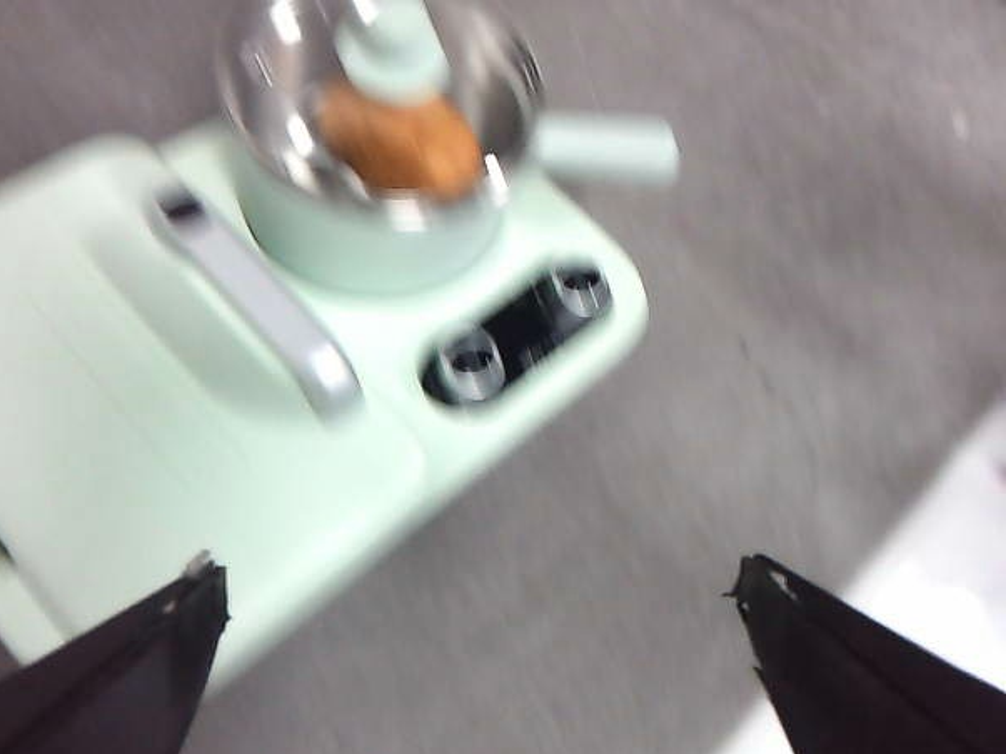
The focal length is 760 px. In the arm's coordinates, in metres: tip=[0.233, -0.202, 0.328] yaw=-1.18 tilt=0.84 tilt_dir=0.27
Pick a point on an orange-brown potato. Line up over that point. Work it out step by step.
Orange-brown potato: at (422, 149)
Where the gripper would land: (411, 729)
Offset right in the picture ≈ -0.010 m
Offset up in the picture ≈ 0.248 m
Picture right, in the arm's axes = (cos(yaw), sin(yaw)) = (cos(-1.18), sin(-1.18)) = (0.381, -0.925)
Picture up, in the arm's axes = (-sin(yaw), cos(yaw)) = (0.925, 0.381)
Move = offset right · picture right + offset up · picture up = -0.010 · (0.381, -0.925) + 0.248 · (0.925, 0.381) = (0.226, 0.104) m
New position = tip + move = (0.233, -0.202) + (0.226, 0.104) = (0.459, -0.098) m
Length of the move = √(0.226² + 0.104²) = 0.249 m
Lined up before the move (within 0.02 m)? 0.249 ≥ 0.02, so no
